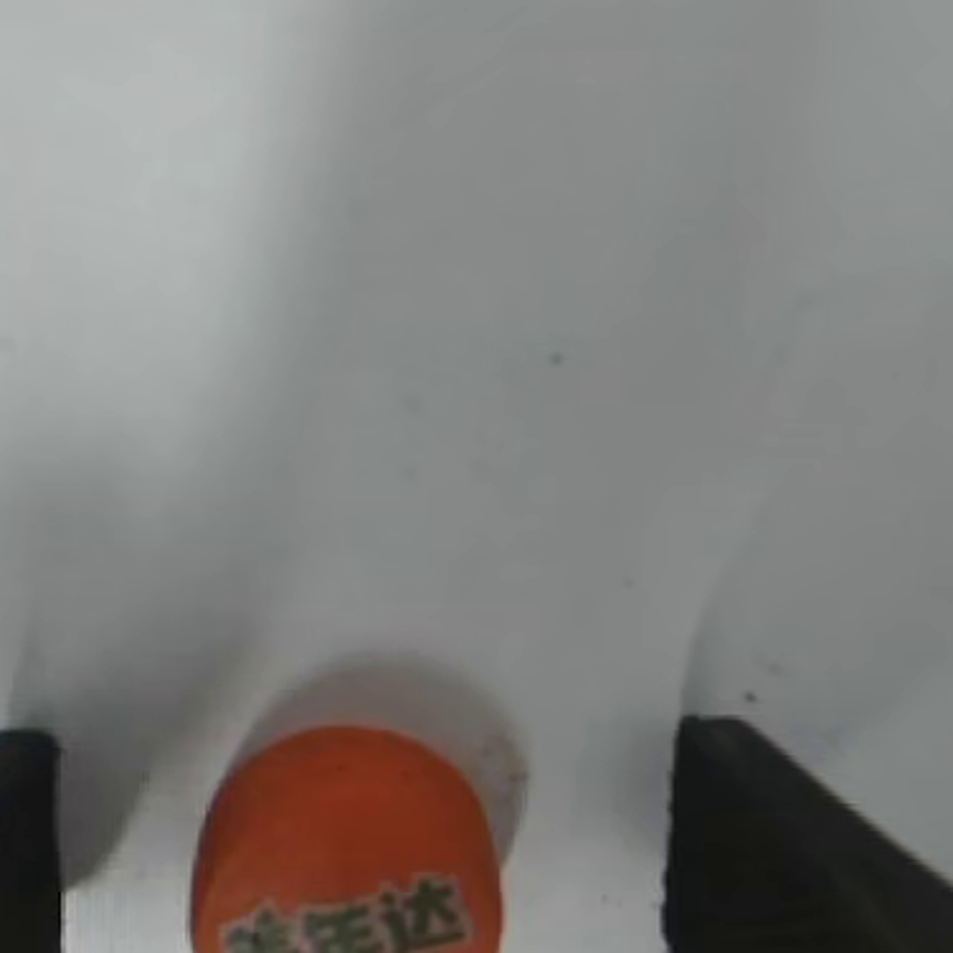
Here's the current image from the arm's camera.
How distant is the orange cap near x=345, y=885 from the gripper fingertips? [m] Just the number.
0.017
